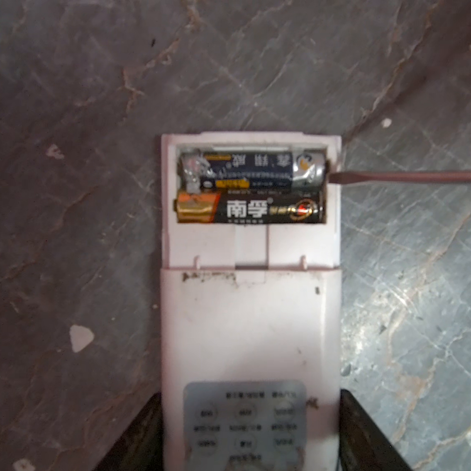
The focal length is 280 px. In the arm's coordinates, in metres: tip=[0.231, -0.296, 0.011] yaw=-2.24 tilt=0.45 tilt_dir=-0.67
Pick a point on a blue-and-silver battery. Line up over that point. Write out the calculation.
Blue-and-silver battery: pixel (294, 170)
Going straight down, the gripper lands at: (248, 409)
Gap right in the image ≈ 0.014 m
Gap up in the image ≈ 0.073 m
Image right, in the arm's axes = (cos(yaw), sin(yaw)) = (cos(-2.24), sin(-2.24)) = (-0.620, -0.784)
Image up, in the arm's axes = (-sin(yaw), cos(yaw)) = (0.784, -0.620)
Move = gap right × image right + gap up × image up = 0.014 × (-0.620, -0.784) + 0.073 × (0.784, -0.620) = (0.049, -0.056) m
New position = tip + move = (0.231, -0.296) + (0.049, -0.056) = (0.280, -0.352) m
Length of the move = √(0.049² + (-0.056)²) = 0.074 m
Already lined up (within 0.02 m)? 0.074 ≥ 0.02, so no
